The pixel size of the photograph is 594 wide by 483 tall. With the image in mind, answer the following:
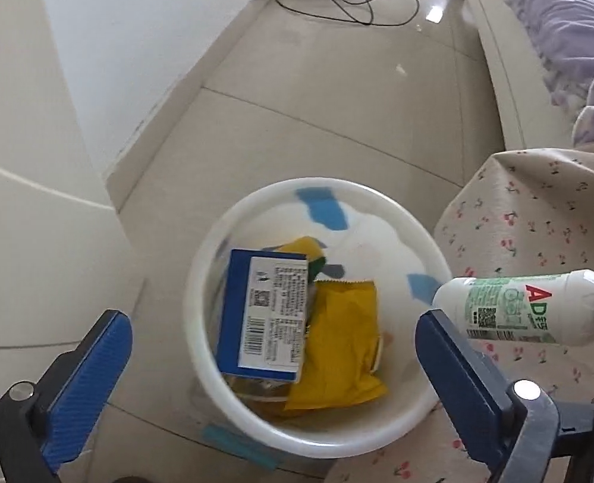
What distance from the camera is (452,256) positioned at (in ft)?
0.978

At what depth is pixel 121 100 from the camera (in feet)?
1.317

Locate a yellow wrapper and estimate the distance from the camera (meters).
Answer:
(339, 361), 0.257 meters

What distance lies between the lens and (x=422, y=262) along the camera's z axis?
0.258 metres

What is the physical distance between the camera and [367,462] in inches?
9.11

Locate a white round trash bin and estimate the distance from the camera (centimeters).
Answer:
(426, 248), 25.5 centimeters

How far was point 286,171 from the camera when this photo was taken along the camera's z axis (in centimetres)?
62.3

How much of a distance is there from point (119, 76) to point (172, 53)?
139 millimetres

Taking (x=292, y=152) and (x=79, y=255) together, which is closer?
(x=79, y=255)

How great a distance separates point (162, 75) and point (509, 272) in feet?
1.686

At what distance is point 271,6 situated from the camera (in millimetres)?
833

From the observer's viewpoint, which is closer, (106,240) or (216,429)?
(106,240)

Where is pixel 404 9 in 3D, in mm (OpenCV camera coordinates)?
(375, -768, 1013)

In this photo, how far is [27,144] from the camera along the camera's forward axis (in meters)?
0.149

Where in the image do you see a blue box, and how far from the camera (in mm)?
[263, 320], 244 mm

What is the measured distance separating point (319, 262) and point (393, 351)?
0.095m

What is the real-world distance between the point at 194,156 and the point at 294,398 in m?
0.460

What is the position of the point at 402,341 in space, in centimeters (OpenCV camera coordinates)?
(8.4, 8.1, 27.8)

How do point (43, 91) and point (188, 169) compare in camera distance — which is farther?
point (188, 169)

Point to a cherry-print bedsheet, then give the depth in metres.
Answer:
(583, 240), 0.287 metres

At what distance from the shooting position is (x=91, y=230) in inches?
10.39
